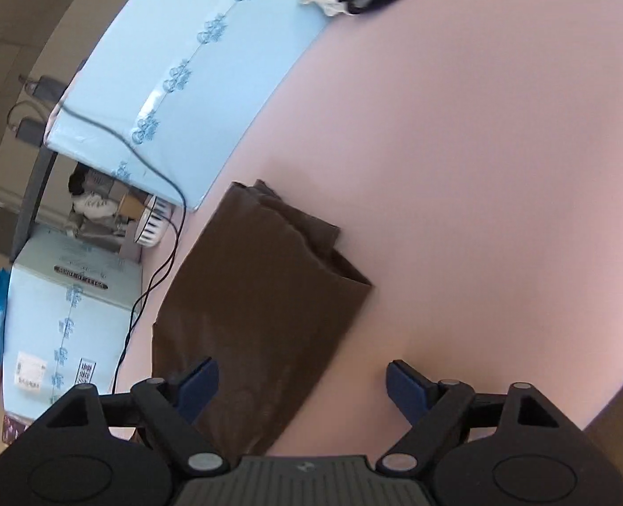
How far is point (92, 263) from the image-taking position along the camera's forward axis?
22.32 inches

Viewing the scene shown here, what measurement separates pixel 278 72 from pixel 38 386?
809mm

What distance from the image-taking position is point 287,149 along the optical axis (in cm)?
35.0

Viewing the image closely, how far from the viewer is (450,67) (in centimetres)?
21.1

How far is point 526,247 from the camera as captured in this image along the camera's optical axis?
0.131 m

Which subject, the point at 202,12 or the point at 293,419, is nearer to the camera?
the point at 293,419

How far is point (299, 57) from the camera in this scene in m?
0.459

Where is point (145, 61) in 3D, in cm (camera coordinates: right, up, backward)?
(-22.4, 27.3, -36.4)

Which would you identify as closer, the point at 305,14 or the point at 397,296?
the point at 397,296

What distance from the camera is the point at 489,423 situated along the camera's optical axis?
7.9cm

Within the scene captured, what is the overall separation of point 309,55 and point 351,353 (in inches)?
17.02

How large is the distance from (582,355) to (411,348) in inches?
3.36

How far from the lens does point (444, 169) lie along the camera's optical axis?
184 mm

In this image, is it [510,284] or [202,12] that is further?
[202,12]

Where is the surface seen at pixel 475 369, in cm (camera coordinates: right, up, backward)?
(7.3, -5.0, -12.8)

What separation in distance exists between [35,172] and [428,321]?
630 millimetres

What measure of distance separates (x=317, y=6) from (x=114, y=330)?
0.677 metres

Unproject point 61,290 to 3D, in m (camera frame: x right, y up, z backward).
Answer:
(-0.444, -0.054, -0.467)

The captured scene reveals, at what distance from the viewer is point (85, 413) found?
6.8 cm

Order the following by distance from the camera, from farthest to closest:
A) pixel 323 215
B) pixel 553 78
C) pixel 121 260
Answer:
pixel 121 260, pixel 323 215, pixel 553 78

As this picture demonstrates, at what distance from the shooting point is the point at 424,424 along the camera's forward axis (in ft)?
0.222

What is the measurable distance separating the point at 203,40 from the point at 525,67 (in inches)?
16.10

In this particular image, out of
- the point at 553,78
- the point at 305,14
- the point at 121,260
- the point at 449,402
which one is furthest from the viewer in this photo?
the point at 121,260
